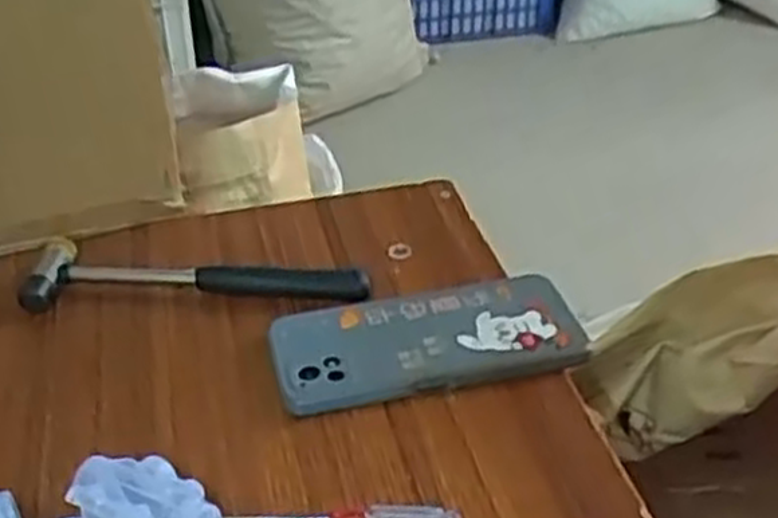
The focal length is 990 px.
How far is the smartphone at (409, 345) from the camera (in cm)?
54.4
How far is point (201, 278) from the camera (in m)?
0.599
